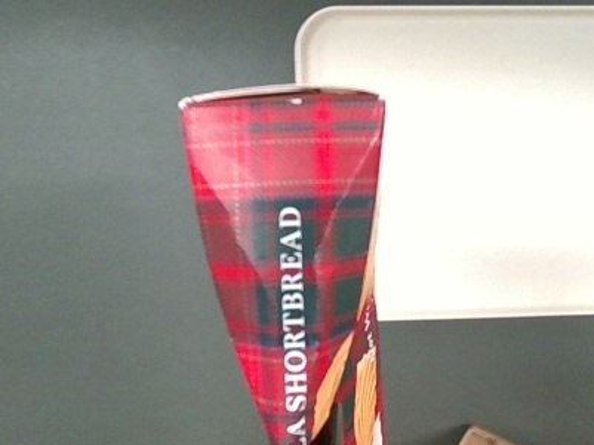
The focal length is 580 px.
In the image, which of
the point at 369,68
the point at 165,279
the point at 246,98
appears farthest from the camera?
the point at 165,279

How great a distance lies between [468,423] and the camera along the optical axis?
52.4 cm

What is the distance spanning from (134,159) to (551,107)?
362mm

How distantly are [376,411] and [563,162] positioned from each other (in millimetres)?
394

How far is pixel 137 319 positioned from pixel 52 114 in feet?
0.619

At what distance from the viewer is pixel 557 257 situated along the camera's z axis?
1.636ft

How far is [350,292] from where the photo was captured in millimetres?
121

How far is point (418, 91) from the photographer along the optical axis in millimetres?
486

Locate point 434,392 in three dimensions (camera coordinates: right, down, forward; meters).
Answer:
(0.129, 0.158, 0.521)

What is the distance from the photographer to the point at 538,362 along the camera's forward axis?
1.683 ft

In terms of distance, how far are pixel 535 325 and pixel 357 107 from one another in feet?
1.515

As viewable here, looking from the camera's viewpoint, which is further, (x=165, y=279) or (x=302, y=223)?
(x=165, y=279)

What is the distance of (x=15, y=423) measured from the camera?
54.4cm

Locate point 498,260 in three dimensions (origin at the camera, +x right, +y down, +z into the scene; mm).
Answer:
(181, 34, 501)

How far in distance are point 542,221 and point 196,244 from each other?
0.308 m

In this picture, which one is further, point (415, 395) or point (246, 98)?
point (415, 395)

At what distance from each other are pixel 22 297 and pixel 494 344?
42.6 centimetres

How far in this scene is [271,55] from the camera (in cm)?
49.0

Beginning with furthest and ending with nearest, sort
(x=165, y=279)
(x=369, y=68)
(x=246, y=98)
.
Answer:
(x=165, y=279) → (x=369, y=68) → (x=246, y=98)

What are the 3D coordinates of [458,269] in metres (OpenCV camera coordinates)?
(0.145, 0.042, 0.504)

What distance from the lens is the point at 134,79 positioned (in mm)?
498

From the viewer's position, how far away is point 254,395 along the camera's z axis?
4.82 inches
